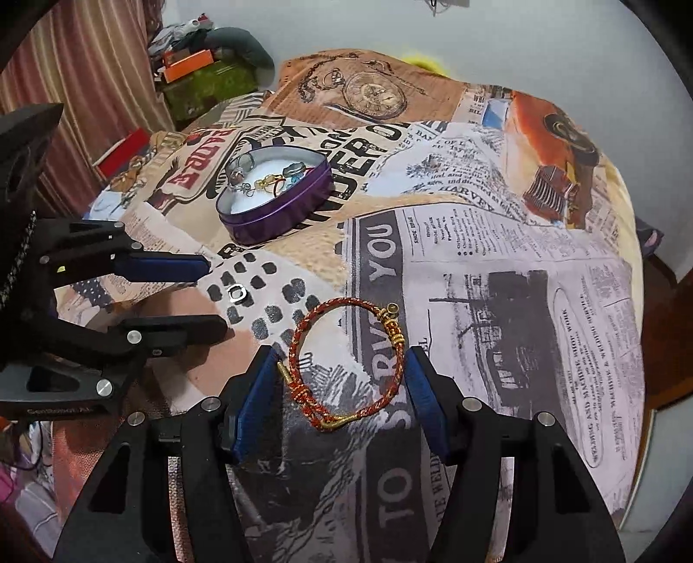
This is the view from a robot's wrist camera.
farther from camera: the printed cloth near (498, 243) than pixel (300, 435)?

yes

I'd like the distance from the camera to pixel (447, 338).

about 12.8 centimeters

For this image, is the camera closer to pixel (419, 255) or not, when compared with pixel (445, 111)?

yes

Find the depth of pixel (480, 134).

about 27.4 centimeters

